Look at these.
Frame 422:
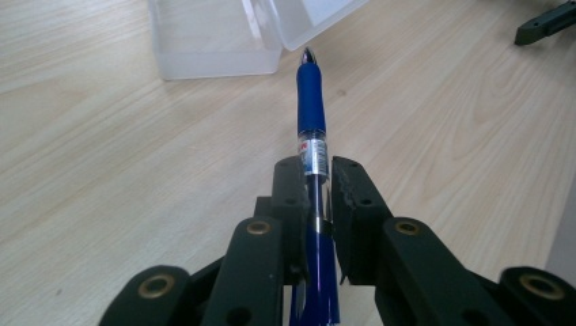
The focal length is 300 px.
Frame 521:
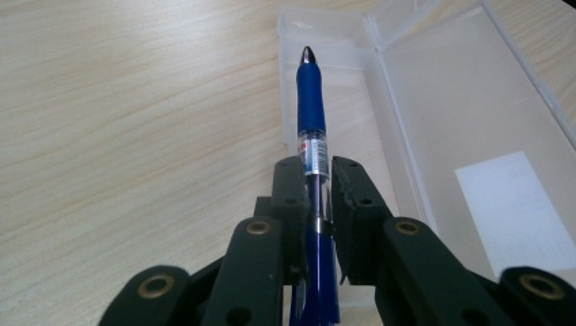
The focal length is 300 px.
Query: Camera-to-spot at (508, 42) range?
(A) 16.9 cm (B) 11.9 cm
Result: A
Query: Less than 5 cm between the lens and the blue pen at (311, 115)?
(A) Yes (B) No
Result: B
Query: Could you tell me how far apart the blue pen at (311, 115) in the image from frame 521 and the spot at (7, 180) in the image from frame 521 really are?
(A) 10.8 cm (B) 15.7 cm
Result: B
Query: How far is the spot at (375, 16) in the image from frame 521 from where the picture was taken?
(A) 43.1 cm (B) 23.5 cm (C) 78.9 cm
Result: B
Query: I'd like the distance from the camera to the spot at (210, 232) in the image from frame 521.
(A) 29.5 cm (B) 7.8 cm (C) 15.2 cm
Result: C
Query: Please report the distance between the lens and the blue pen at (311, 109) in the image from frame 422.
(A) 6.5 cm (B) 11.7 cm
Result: B
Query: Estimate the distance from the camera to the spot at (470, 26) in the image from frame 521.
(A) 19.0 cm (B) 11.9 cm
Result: A
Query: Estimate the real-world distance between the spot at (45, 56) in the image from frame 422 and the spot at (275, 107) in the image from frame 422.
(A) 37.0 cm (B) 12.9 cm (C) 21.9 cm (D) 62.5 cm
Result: B
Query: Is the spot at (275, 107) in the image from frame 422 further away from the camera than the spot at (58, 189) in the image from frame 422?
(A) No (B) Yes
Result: B
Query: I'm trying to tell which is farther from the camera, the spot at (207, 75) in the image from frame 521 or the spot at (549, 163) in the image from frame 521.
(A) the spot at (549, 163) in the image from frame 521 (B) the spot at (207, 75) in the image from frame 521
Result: B
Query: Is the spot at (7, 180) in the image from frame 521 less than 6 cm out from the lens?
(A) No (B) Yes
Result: A
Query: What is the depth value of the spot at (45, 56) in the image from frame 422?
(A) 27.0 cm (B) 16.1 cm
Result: B
